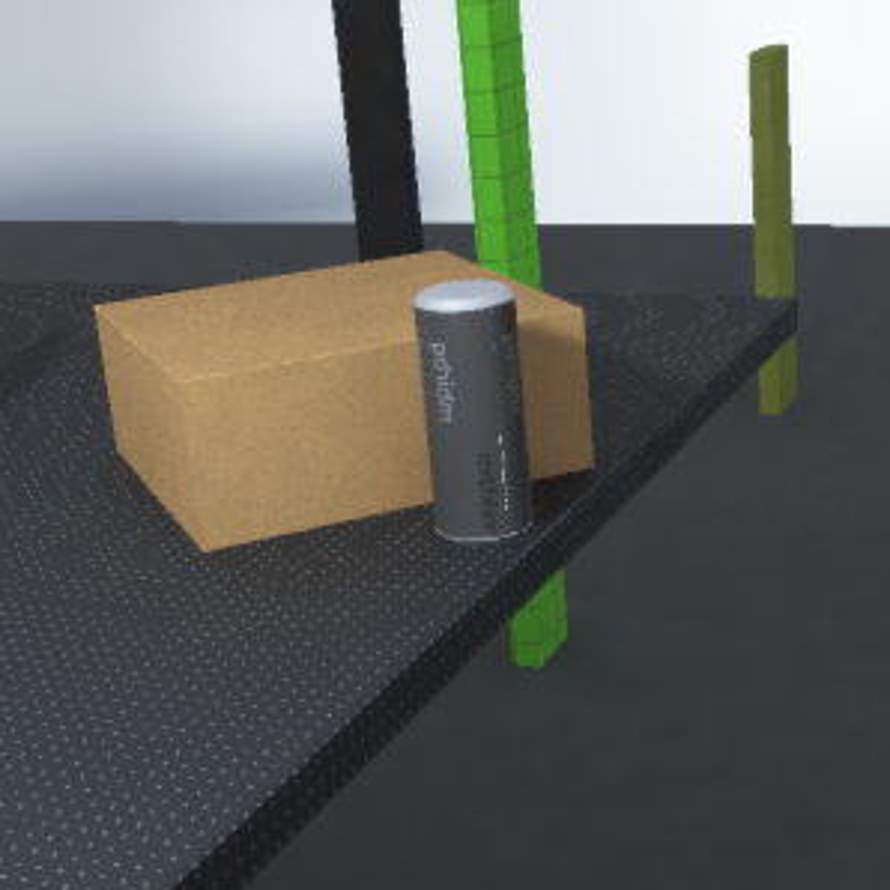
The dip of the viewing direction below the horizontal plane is 17°.
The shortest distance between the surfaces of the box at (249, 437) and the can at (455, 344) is 0.03 m.
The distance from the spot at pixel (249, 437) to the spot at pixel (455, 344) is 0.13 m.
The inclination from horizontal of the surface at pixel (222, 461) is 90°.
